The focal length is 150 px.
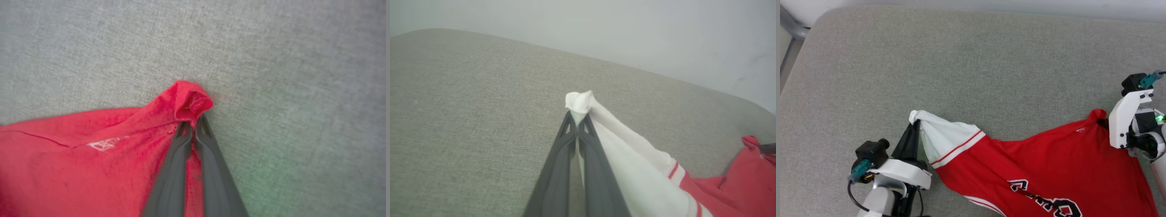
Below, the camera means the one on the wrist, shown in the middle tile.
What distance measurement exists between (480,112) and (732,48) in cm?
82.0

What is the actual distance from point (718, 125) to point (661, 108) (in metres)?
0.120

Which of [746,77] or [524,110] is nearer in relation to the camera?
[524,110]

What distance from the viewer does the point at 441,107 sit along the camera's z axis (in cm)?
16.0

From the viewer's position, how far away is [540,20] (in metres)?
0.478

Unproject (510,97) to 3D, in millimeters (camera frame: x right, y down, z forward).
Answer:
(-94, -8, 195)

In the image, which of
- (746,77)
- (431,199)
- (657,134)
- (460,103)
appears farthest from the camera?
(746,77)

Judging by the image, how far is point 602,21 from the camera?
0.482 m

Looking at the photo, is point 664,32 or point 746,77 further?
point 746,77

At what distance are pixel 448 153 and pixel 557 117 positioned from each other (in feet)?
0.358

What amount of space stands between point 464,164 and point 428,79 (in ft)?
0.472

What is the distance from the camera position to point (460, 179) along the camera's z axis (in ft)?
0.387

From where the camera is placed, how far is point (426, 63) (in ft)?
0.692

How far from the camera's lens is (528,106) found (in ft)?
0.624

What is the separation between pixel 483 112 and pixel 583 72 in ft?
0.618

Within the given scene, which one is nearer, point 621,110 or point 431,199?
point 431,199

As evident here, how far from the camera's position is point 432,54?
0.758 ft

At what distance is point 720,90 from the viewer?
664mm

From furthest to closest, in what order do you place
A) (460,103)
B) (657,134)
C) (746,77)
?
(746,77) > (657,134) > (460,103)

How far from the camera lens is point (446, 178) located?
0.115 m

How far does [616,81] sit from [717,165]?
0.205 m

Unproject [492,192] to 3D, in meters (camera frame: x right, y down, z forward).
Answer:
(-0.073, 0.073, 0.118)

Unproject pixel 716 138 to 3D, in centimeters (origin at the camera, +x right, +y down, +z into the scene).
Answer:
(22.2, 5.8, 23.5)
